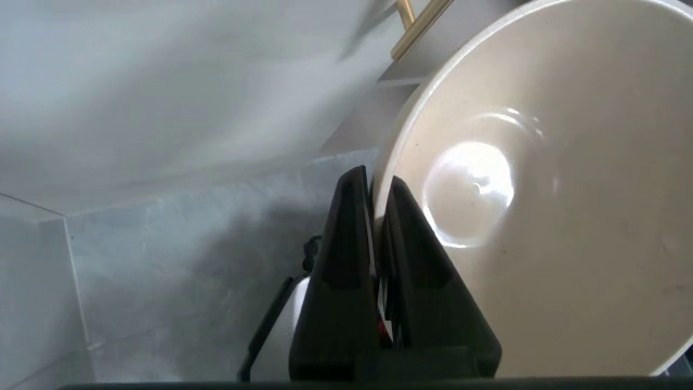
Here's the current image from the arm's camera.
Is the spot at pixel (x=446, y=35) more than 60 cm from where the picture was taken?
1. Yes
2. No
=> 2
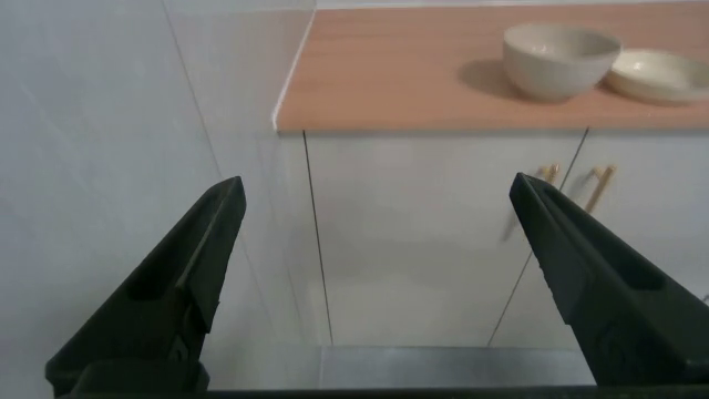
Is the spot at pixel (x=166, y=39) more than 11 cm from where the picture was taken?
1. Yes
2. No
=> 1
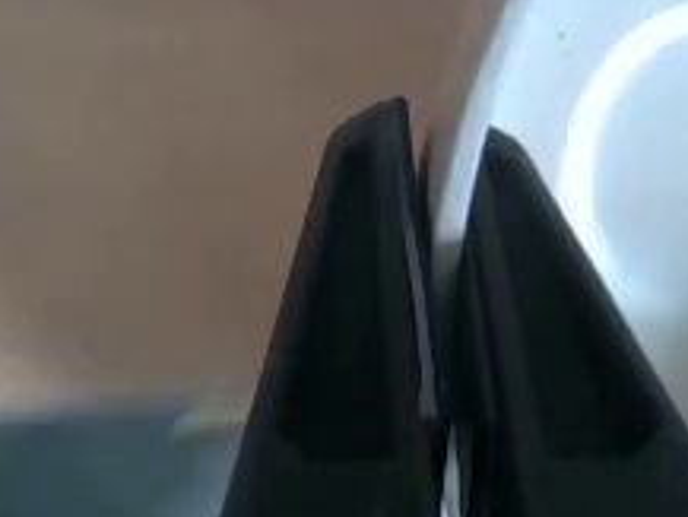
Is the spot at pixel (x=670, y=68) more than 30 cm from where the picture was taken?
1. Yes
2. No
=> 2
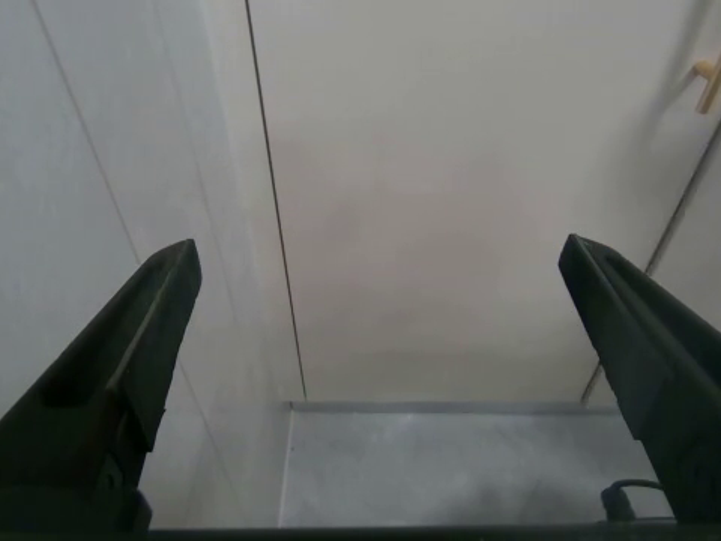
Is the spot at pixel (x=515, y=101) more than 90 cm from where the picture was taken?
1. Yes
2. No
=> 2
